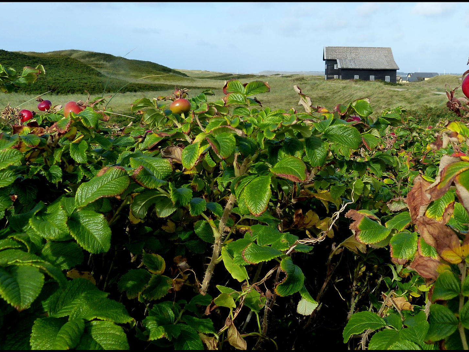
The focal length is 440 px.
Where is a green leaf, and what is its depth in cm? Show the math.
Position in the image: (102, 187)
Edge pixels: (75, 200), (126, 175)
Size in the image = √((126 - 75)² + (200 - 175)²) = 57 px
True size ≈ 3.8 cm
Depth = focal length × true size / size in the image = 440 × 3.8 / 57 = 29.3 cm
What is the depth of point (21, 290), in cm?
26.5
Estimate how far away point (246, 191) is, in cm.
30.0
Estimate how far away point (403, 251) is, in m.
0.296
